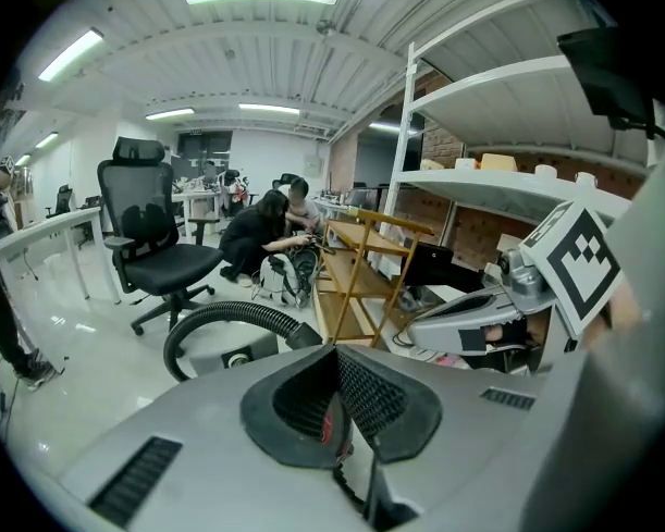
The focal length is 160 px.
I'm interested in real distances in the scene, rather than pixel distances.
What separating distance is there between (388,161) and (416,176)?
2.452 ft

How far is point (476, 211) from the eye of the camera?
899 mm

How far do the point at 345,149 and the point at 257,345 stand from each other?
163.11 inches

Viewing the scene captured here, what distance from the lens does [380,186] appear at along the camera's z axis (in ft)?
4.58

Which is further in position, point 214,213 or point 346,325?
point 214,213

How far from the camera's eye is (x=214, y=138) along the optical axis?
3.35 meters

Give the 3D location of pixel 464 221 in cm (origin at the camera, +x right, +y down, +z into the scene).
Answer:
(96.1, -32.6, 99.5)

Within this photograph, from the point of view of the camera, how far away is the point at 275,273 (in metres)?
1.08

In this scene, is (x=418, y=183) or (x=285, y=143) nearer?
(x=418, y=183)

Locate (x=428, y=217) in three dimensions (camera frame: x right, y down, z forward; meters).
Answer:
(0.854, -0.438, 1.319)

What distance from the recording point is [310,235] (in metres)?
1.34

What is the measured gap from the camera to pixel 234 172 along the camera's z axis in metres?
2.41

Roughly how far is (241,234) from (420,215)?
5.241 ft

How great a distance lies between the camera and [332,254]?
3.801 feet

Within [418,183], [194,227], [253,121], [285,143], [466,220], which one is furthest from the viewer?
[285,143]

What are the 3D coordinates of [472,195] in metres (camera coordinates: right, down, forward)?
(0.649, -0.328, 0.590)

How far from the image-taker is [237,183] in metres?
2.39

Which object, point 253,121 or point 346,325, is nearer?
point 346,325

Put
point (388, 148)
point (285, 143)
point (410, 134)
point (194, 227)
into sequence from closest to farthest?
point (410, 134)
point (388, 148)
point (194, 227)
point (285, 143)

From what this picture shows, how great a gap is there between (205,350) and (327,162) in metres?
5.21

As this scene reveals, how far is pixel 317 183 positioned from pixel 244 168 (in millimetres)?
2138

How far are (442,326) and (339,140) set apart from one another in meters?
4.91

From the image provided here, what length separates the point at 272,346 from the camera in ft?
1.58
